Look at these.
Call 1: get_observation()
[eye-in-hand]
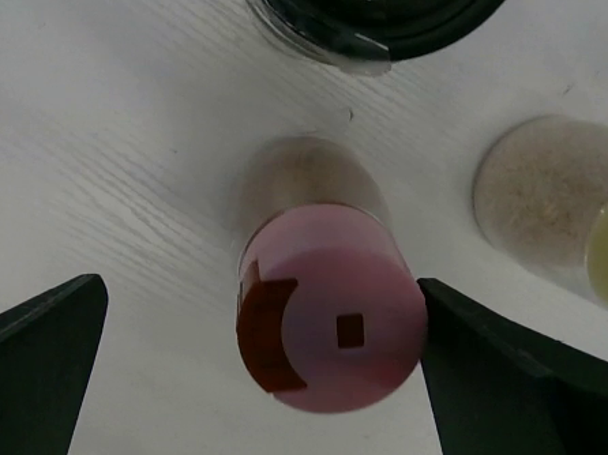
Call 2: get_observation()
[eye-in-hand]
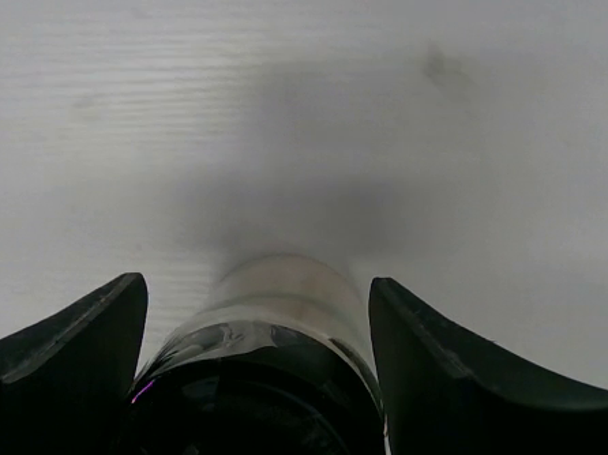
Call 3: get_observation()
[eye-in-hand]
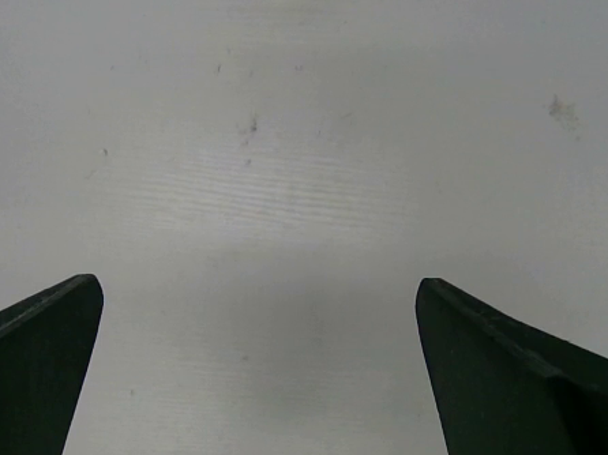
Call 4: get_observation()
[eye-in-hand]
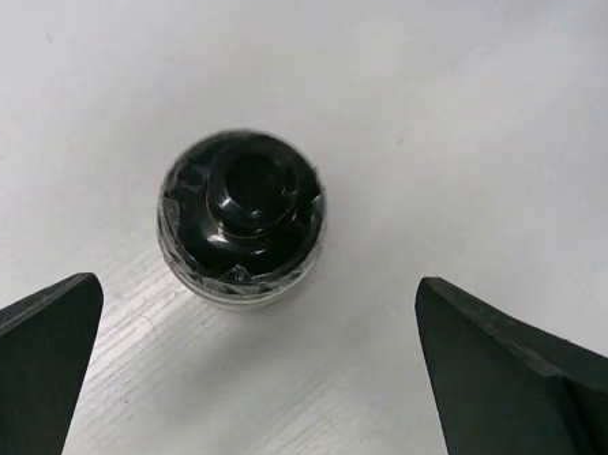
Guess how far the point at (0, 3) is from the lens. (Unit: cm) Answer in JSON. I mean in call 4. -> {"answer_cm": 27.9}
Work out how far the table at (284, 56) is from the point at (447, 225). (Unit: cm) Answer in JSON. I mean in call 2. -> {"answer_cm": 8.9}
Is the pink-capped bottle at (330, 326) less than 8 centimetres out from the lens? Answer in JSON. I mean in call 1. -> {"answer": false}
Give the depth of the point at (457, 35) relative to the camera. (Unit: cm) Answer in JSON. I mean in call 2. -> {"answer_cm": 19.3}
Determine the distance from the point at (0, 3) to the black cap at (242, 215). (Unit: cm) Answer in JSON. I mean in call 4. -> {"answer_cm": 22.4}
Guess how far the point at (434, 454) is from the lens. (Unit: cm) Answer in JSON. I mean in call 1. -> {"answer_cm": 27.2}
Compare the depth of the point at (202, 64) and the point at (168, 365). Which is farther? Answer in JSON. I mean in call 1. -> {"answer": "point at (168, 365)"}
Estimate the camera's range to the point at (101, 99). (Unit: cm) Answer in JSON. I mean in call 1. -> {"answer_cm": 20.9}
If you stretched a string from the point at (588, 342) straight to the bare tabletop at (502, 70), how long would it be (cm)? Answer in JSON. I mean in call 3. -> {"answer_cm": 17.7}
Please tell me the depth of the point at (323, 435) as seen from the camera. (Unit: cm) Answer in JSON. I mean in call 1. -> {"answer_cm": 26.4}
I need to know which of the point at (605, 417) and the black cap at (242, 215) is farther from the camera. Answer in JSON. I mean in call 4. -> {"answer": "black cap at (242, 215)"}
